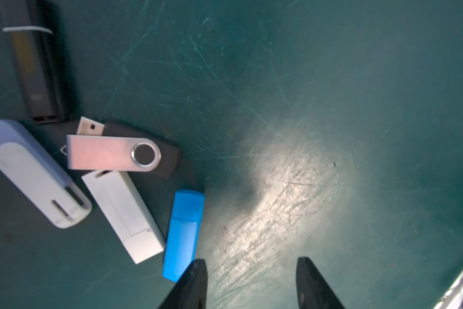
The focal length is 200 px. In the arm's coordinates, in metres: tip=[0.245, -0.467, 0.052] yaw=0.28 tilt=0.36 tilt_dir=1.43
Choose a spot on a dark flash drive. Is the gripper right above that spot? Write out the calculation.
Dark flash drive: at (22, 2)
Going straight down, the gripper lands at: (245, 213)
Gap right in the picture ~ -0.101 m
Gap up in the picture ~ 0.107 m
Picture right, in the arm's axes = (cos(yaw), sin(yaw)) = (cos(0.28), sin(0.28)) = (0.961, 0.276)
Picture up, in the arm's axes = (-sin(yaw), cos(yaw)) = (-0.276, 0.961)
Move = gap right * picture right + gap up * picture up = -0.101 * (0.961, 0.276) + 0.107 * (-0.276, 0.961) = (-0.127, 0.075) m
Goal = tip + move = (0.245, -0.467) + (-0.127, 0.075) = (0.118, -0.392) m
Distance to move = sqrt((-0.127)**2 + 0.075**2) = 0.147 m
Lined up (within 0.02 m)? 0.147 >= 0.02, so no
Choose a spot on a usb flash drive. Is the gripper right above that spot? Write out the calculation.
Usb flash drive: at (60, 210)
Going straight down, the gripper lands at: (245, 213)
Gap right in the picture ~ -0.099 m
Gap up in the picture ~ 0.013 m
Picture right, in the arm's axes = (cos(yaw), sin(yaw)) = (cos(0.28), sin(0.28)) = (0.961, 0.276)
Picture up, in the arm's axes = (-sin(yaw), cos(yaw)) = (-0.276, 0.961)
Move = gap right * picture right + gap up * picture up = -0.099 * (0.961, 0.276) + 0.013 * (-0.276, 0.961) = (-0.099, -0.015) m
Goal = tip + move = (0.245, -0.467) + (-0.099, -0.015) = (0.146, -0.482) m
Distance to move = sqrt((-0.099)**2 + (-0.015)**2) = 0.100 m
Lined up (within 0.02 m)? 0.100 >= 0.02, so no
